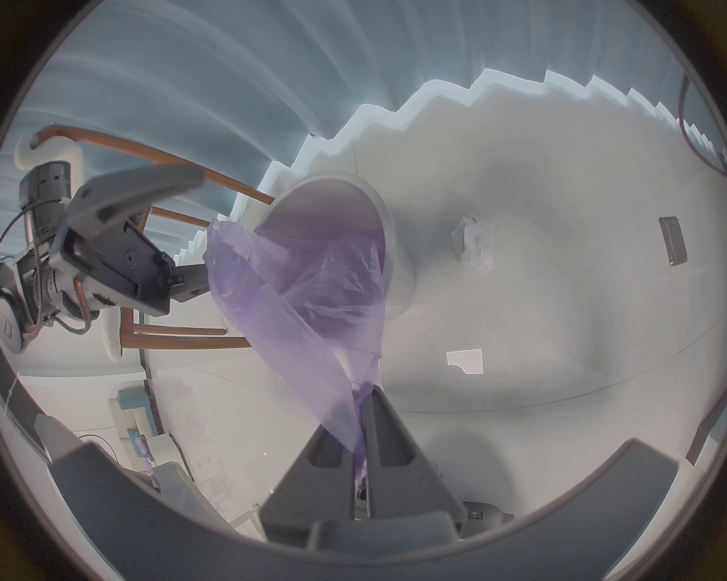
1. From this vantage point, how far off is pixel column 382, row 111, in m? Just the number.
0.468
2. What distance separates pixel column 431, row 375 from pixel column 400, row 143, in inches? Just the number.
22.2
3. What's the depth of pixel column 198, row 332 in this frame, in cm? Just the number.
59.3
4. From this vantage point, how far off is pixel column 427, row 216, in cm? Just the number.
39.8
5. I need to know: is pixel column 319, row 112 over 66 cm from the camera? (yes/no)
No.
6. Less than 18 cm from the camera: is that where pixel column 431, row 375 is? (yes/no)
No.
